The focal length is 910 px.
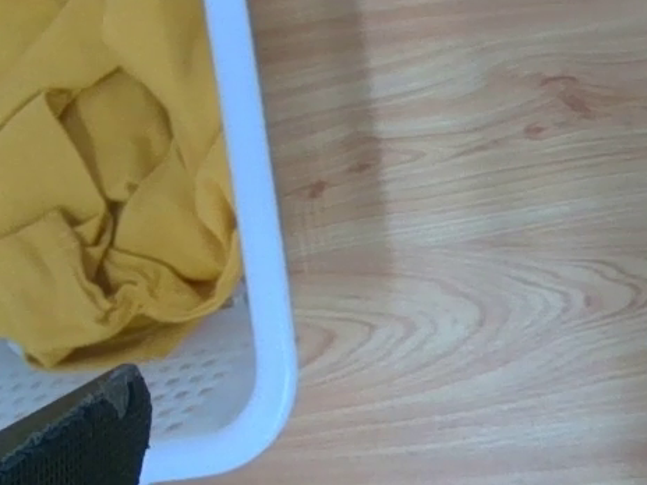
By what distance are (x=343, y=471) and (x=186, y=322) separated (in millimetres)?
96

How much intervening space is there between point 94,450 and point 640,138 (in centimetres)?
29.0

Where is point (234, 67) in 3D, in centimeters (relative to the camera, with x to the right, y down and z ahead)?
(-2.7, -5.5, 29.1)

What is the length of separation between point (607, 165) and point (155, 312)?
19.5 centimetres

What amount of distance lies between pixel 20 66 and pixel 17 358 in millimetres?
141

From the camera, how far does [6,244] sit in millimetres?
385

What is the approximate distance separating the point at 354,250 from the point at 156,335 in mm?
93

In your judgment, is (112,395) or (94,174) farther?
(94,174)

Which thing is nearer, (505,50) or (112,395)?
(112,395)

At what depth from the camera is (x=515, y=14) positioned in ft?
1.209

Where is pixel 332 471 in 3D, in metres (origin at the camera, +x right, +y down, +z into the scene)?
(0.005, 0.102, 0.403)

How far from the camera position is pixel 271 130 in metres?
0.401

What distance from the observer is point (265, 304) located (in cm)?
29.4

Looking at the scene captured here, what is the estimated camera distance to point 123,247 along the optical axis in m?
0.386

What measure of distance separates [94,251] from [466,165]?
159 mm

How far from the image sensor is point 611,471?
1.203ft

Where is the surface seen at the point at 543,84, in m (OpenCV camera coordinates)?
(0.091, -0.065, 0.366)

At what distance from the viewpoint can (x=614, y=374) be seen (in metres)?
0.364

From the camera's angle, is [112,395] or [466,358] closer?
[112,395]

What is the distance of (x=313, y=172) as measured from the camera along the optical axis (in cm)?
39.7

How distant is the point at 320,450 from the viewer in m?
0.404
